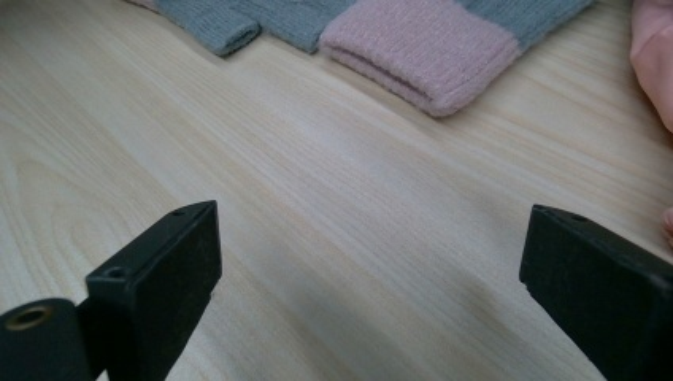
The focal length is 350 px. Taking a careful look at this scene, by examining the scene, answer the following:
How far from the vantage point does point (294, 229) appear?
0.438ft

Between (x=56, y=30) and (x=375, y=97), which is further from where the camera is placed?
(x=56, y=30)

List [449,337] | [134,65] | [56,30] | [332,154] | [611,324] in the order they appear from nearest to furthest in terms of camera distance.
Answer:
[611,324], [449,337], [332,154], [134,65], [56,30]

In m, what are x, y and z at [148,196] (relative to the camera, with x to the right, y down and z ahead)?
(-0.081, 0.003, 0.148)

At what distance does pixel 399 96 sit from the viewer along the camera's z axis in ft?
0.527

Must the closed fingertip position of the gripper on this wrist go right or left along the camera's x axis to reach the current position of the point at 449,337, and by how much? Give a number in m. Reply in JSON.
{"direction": "right", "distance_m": 0.028}

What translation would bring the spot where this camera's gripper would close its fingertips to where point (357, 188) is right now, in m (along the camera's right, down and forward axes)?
(0.000, -0.007, 0.027)

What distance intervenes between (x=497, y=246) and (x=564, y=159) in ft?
0.159

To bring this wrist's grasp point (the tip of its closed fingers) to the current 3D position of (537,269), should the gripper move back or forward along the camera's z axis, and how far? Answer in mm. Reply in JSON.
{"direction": "back", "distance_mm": 27}

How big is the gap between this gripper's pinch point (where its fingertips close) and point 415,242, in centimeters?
2.8

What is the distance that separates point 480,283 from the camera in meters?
0.117

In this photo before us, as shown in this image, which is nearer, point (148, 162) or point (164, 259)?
point (164, 259)

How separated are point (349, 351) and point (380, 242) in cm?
3.9

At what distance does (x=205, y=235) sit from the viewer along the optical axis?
8.2 cm

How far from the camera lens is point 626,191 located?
128 millimetres

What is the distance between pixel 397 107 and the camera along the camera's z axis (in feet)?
0.516

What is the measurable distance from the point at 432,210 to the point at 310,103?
7.6 cm

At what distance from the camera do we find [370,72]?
6.50 inches

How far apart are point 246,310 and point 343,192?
5.7cm

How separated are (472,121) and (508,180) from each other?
31mm

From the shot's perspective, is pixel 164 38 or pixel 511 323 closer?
pixel 511 323

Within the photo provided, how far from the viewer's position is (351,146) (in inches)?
5.88

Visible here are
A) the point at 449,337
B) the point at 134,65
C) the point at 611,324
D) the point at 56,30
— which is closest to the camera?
the point at 611,324

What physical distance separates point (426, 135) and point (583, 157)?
62 mm

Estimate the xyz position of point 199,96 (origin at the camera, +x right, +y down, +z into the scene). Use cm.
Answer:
(-6.9, -4.7, 17.3)

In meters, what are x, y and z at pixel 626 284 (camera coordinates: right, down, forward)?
(0.052, 0.017, 0.061)

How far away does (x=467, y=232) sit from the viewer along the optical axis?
12.6cm
